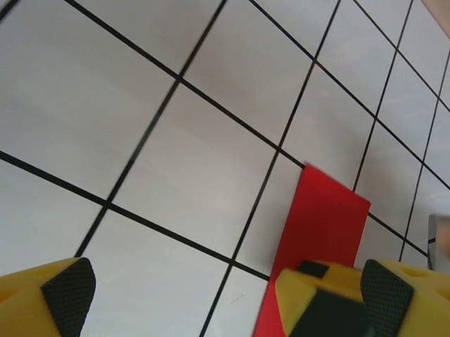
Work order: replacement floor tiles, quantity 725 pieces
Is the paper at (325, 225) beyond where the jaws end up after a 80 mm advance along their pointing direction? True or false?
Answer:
true
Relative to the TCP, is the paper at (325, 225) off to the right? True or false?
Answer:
true
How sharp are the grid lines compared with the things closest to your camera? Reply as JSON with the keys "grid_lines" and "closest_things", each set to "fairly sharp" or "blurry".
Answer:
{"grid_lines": "fairly sharp", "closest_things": "blurry"}
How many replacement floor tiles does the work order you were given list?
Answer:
725 pieces
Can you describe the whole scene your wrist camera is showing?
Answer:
I'm looking down at a white surface marked with a grid of dark lines, like tiles. A flat red piece lies on it, with a yellow and black object at its lower end. Yellow gripper fingers with dark pads show at the bottom corners, and part of a greyish object is at the right edge.
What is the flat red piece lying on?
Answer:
It is lying on the white surface with the dark grid lines.
